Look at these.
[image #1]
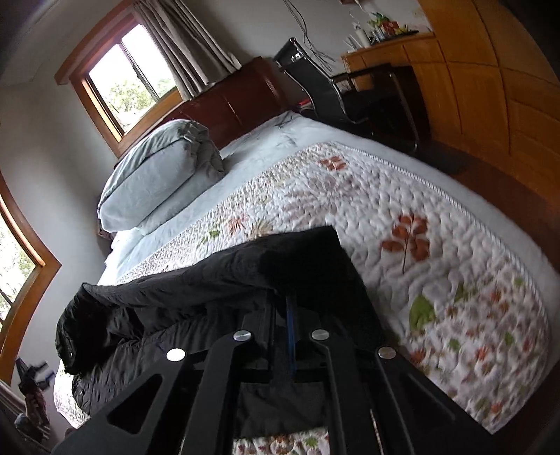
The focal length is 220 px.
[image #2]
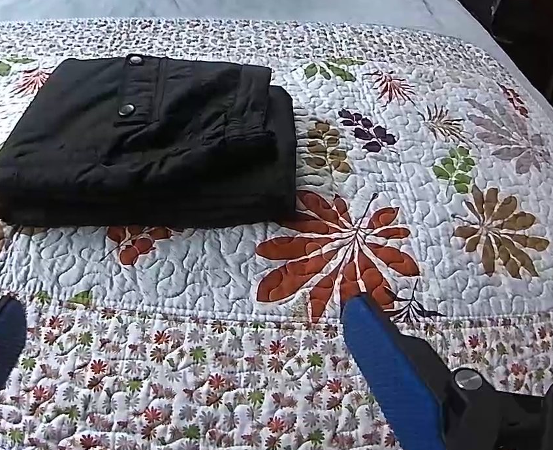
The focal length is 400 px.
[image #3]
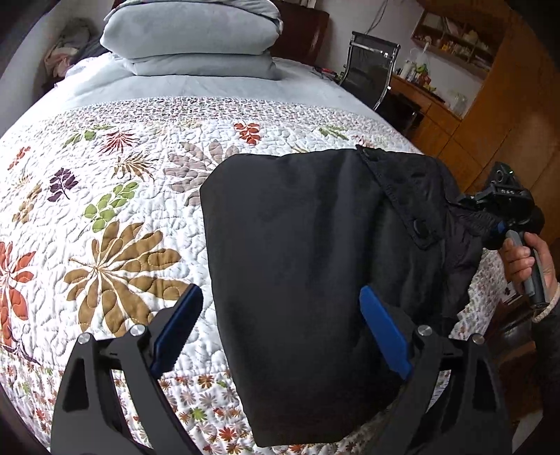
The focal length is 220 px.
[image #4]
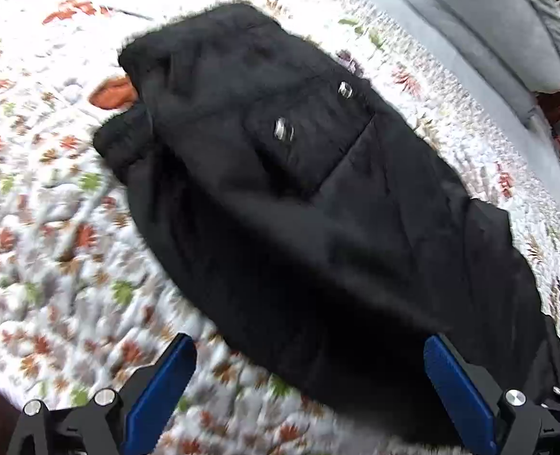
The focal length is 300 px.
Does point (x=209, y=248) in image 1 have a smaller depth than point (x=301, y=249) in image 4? no
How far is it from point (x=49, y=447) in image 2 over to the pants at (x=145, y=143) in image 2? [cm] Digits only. 30.5
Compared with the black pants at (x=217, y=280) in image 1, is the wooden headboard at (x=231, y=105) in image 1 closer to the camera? no
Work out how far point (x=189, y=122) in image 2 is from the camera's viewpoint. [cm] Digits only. 40.8
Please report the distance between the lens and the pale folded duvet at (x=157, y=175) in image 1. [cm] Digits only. 88.5
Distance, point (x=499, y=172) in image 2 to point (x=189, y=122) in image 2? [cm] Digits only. 42.9
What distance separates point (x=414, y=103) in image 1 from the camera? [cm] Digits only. 95.8
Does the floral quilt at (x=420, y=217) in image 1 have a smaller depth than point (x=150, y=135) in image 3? yes
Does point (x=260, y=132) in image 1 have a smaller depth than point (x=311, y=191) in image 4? no
